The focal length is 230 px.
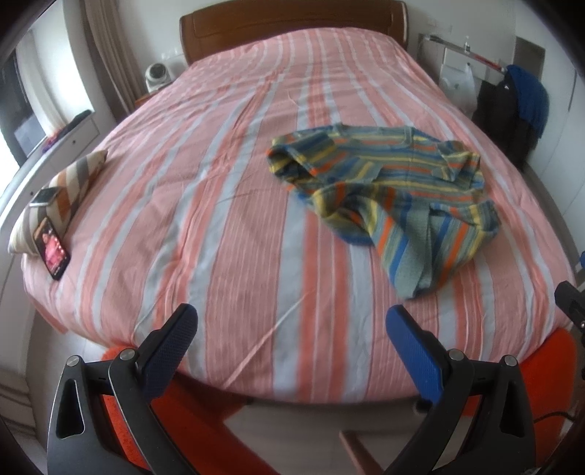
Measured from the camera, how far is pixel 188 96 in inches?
29.50

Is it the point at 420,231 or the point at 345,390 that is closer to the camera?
the point at 345,390

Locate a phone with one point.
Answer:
(51, 252)

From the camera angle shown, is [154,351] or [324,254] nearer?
[154,351]

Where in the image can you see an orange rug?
(551, 371)

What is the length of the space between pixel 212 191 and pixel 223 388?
0.30 meters

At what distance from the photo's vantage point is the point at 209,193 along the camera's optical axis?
0.35 m

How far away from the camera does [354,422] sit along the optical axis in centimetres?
57.7

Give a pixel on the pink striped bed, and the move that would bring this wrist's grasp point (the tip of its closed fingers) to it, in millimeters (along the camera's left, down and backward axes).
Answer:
(219, 219), offset (101, -67, -183)

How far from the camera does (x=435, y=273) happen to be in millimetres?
224

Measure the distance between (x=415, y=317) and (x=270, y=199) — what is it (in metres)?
0.25

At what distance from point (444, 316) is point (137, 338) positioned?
38.4cm

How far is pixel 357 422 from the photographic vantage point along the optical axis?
0.58m

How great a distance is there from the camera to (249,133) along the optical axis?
0.45 metres

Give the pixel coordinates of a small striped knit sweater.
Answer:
(384, 183)

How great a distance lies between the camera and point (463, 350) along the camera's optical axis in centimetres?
18.9

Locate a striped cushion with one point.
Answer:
(65, 193)

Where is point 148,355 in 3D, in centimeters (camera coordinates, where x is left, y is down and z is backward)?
(5.3, 4.3, -6.4)

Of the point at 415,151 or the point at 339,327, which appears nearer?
the point at 339,327

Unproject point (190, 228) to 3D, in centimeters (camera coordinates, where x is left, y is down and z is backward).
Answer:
(14.8, -1.9, -31.0)

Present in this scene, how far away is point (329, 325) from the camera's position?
228 millimetres

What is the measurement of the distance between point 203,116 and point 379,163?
51.8 cm
